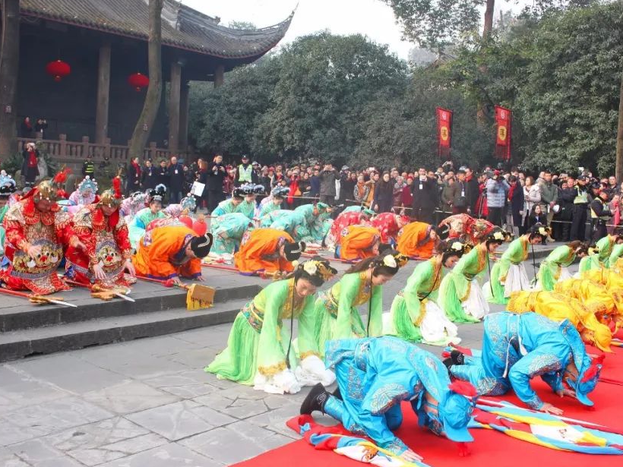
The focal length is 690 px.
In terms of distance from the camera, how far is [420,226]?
10572mm

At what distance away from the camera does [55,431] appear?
3.71 m

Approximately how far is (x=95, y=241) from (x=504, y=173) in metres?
12.6

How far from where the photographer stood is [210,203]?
1566 centimetres

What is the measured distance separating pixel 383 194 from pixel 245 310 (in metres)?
9.83

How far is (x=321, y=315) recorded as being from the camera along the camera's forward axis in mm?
5101

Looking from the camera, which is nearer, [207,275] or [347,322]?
[347,322]

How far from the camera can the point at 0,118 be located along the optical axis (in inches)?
544

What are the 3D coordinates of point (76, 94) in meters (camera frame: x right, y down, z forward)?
(-6.31, -3.74, 18.92)

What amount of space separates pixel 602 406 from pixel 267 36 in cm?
1695

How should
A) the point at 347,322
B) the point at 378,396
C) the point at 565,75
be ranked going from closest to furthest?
the point at 378,396 → the point at 347,322 → the point at 565,75

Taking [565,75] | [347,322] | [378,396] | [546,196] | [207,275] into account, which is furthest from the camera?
[565,75]

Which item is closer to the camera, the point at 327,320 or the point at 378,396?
the point at 378,396

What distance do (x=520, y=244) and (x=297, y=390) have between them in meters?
4.32

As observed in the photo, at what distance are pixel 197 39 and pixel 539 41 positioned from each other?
29.5 feet

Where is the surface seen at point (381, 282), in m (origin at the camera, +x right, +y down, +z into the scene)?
(0.50, 0.35, 4.94)

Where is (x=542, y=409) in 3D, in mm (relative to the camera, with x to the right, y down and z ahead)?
(1416, 1079, 4195)

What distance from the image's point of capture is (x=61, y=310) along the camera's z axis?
219 inches

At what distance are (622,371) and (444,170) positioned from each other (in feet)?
33.3

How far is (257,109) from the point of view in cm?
1991

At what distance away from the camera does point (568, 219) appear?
1342 cm

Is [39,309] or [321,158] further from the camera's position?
[321,158]

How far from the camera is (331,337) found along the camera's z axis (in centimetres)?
505
